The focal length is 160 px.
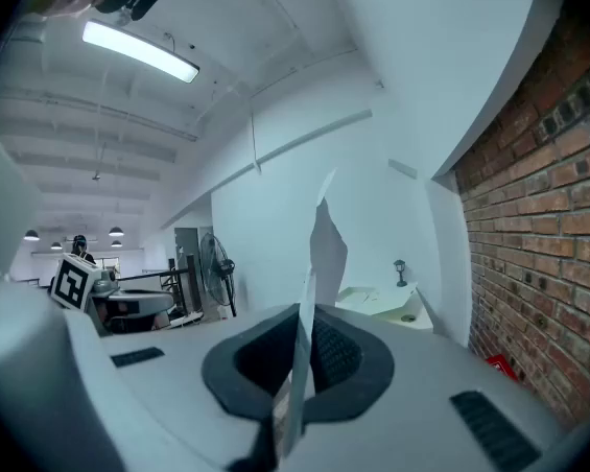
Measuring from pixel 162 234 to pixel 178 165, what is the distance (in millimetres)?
2017

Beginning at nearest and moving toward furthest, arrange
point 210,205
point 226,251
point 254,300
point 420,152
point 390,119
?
1. point 420,152
2. point 390,119
3. point 254,300
4. point 226,251
5. point 210,205

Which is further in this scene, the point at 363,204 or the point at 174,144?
the point at 174,144

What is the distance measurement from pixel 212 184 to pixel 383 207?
223.4 cm

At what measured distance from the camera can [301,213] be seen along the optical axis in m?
1.441

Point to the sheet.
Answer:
(325, 249)

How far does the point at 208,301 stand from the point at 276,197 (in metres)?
2.797

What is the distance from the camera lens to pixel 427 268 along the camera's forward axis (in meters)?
0.904

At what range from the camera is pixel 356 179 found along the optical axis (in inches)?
46.03

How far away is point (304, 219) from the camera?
142.4 cm

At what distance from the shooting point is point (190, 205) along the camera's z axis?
2.628 metres

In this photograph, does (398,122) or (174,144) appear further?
(174,144)

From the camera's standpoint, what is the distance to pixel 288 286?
152.5 cm

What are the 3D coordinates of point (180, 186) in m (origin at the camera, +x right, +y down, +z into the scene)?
(-2.431, -1.017, 2.863)

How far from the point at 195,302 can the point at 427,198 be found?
12.644ft

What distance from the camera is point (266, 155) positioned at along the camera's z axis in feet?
5.175

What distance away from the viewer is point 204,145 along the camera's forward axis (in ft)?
7.676

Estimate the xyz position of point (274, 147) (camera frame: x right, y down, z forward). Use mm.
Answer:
(-228, -924, 1522)
